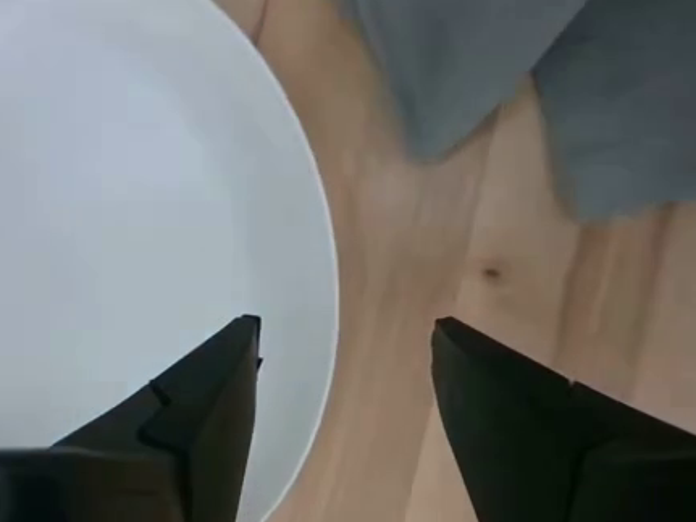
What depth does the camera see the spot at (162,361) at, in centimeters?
Around 21.8 centimeters
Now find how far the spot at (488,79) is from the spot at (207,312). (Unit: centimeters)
Around 13.4 centimeters
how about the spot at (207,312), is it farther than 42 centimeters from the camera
No
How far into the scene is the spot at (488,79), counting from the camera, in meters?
Around 0.154 meters
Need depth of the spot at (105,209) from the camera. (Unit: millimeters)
Around 217 millimeters
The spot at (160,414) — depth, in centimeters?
Around 6.4 centimeters
